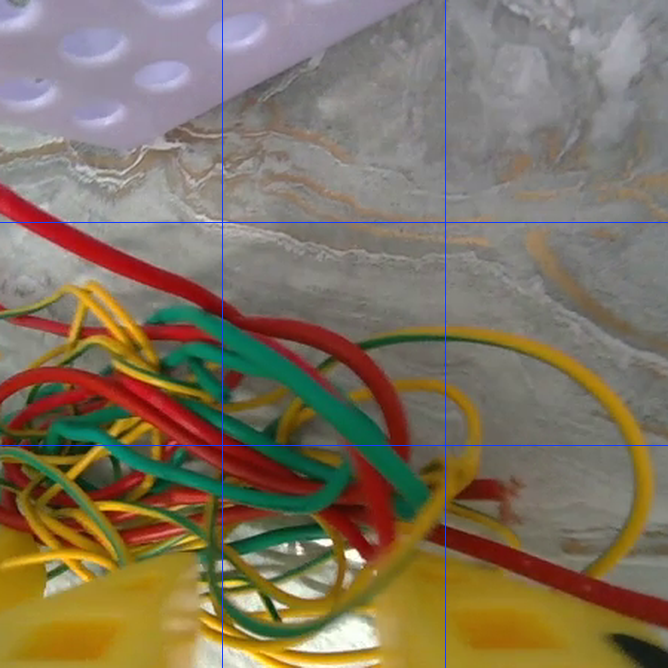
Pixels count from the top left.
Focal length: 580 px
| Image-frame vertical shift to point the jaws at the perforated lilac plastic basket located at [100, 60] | up |
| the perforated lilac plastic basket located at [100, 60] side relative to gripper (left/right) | left |
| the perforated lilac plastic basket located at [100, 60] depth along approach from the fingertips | 2.3 cm |
